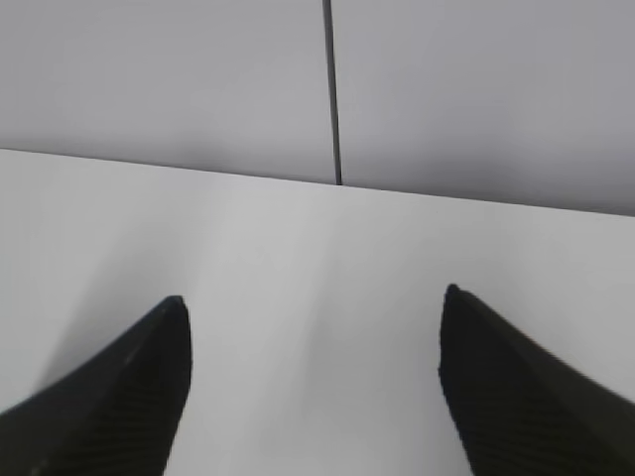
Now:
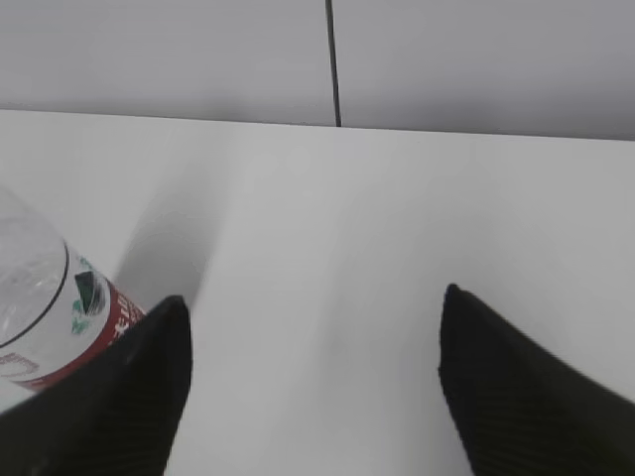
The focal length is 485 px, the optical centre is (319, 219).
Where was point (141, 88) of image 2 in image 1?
[102, 129]
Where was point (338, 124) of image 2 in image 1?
[339, 181]
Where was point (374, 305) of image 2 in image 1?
[375, 447]
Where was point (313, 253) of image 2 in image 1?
[297, 361]
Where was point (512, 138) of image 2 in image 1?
[556, 214]
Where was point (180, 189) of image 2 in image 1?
[137, 261]
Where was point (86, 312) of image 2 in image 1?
out of view
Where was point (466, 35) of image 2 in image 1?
[506, 88]
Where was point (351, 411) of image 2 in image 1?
out of view
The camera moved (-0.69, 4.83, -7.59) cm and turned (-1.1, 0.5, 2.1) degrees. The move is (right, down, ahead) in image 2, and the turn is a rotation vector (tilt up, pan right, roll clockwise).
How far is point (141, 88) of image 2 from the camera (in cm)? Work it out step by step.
In image 1: (102, 129)
Lens distortion: small
With the camera's turn undone = (102, 129) rotated by (1.1, -0.5, -2.1) degrees = (93, 127)
Parallax in x = 93 - 141 = -48 px
Pixels from centre = 93 - 319 = -226 px
Depth = (focal length × move right - pixels from centre × move ahead) / parallax = (485 × (-0.69) - (-226) × (-7.59)) / (-48) = (-334.65 - 1715.34) / (-48) = -2049.99 / (-48) = 42.7 cm
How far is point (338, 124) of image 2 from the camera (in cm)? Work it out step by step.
In image 1: (339, 181)
Lens distortion: small
With the camera's turn undone = (339, 181) rotated by (1.1, -0.5, -2.1) degrees = (333, 171)
Parallax in y = 171 - 124 = 47 px
Pixels from centre = 171 - 219 = -48 px
Depth = (focal length × move down - pixels from centre × move ahead) / parallax = (485 × 4.83 - (-48) × (-7.59)) / 47 = (2342.55 - 364.32) / 47 = 1978.23 / 47 = 42.1 cm
